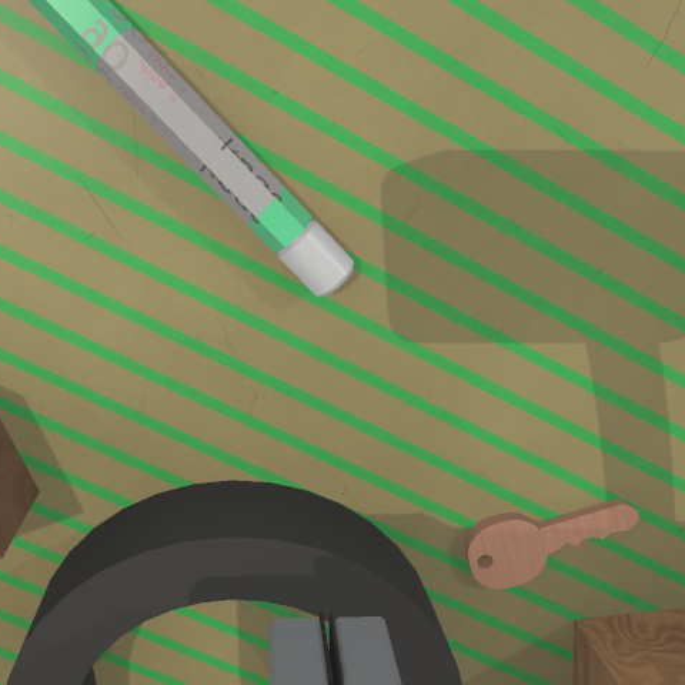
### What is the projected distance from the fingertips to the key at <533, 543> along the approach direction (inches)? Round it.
2 in.

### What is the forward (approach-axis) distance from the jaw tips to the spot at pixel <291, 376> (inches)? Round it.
2 in.

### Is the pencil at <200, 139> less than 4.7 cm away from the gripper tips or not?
No.

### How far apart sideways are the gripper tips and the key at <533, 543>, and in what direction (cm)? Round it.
6 cm to the right.

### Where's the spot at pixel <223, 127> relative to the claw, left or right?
Left.

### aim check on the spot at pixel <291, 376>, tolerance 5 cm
Yes.

